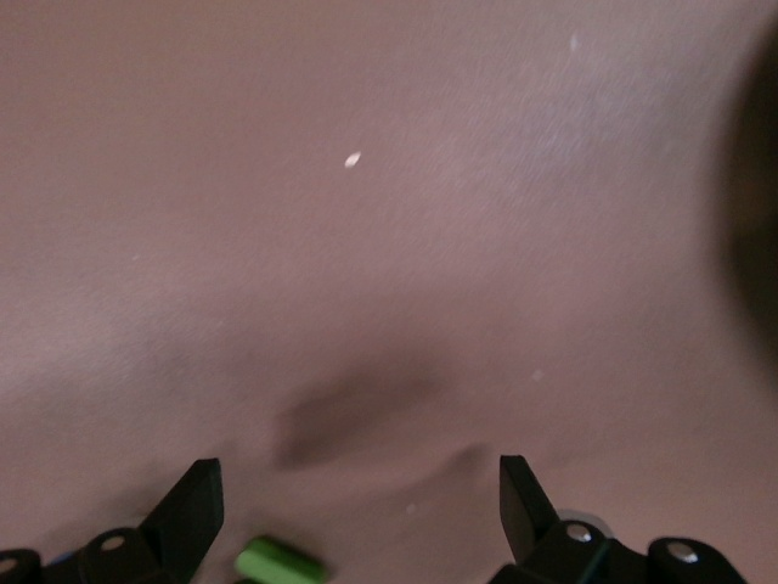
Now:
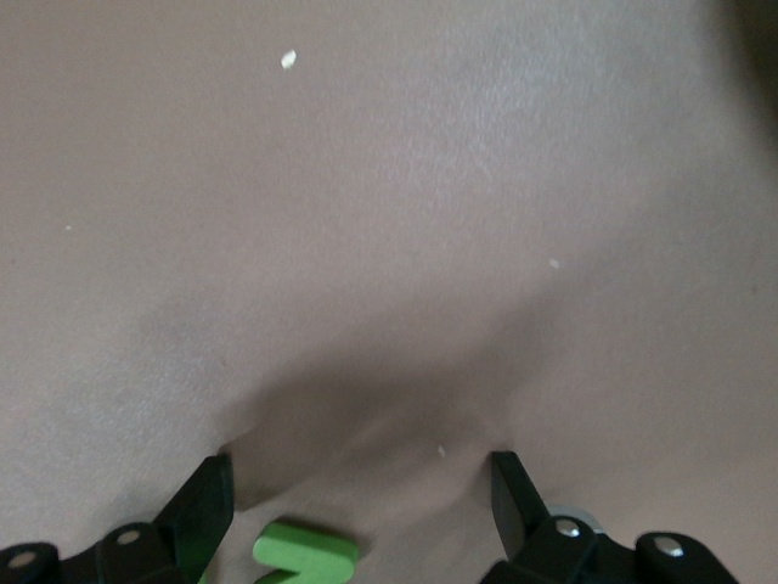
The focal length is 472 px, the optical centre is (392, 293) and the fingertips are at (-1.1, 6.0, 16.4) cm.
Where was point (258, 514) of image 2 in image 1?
[242, 528]
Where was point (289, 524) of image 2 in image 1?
[271, 543]
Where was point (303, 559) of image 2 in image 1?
[277, 576]
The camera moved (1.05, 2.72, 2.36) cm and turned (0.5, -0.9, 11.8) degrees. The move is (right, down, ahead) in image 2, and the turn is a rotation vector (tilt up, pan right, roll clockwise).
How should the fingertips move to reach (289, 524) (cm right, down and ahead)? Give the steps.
Match in image 1: (271, 543)
Lens distortion: small
Without the rotation = (271, 543) rotated by (-0.5, 0.9, -11.8) degrees = (332, 566)
Parallax in x = 332 - 289 = 43 px
Pixels from centre = 332 - 392 = -60 px
Depth = (focal length × move right - pixels from centre × move ahead) / parallax = (472 × 1.05 - (-60) × 2.36) / 43 = (495.6 - (-141.6)) / 43 = 637.2 / 43 = 14.8 cm
Right of the camera = (x - centre x) × depth / focal length = (289 - 392) × 14.8 / 472 = -3.2 cm
Down from the camera = (y - centre y) × depth / focal length = (524 - 293) × 14.8 / 472 = 7.2 cm
Offset = (right, down, depth) - fingertips = (-3.2, 7.2, 14.8) - (-1.1, 6.0, 16.4) = (-2.1, 1.2, -1.6) cm
If I closed now, would that point be between the fingertips? maybe
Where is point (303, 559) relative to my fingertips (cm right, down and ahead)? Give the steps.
Match in image 1: (277, 576)
Lens distortion: small
Without the rotation = (277, 576) rotated by (-0.5, 0.9, -11.8) degrees = (345, 598)
Parallax in x = 345 - 303 = 42 px
Pixels from centre = 345 - 392 = -47 px
Depth = (focal length × move right - pixels from centre × move ahead) / parallax = (472 × 1.05 - (-47) × 2.36) / 42 = (495.6 - (-110.92)) / 42 = 606.52 / 42 = 14.4 cm
Right of the camera = (x - centre x) × depth / focal length = (303 - 392) × 14.4 / 472 = -2.7 cm
Down from the camera = (y - centre y) × depth / focal length = (559 - 293) × 14.4 / 472 = 8.1 cm
Offset = (right, down, depth) - fingertips = (-2.7, 8.1, 14.4) - (-1.1, 6.0, 16.4) = (-1.6, 2.1, -2.0) cm
If I closed now, would that point be between the fingertips? no
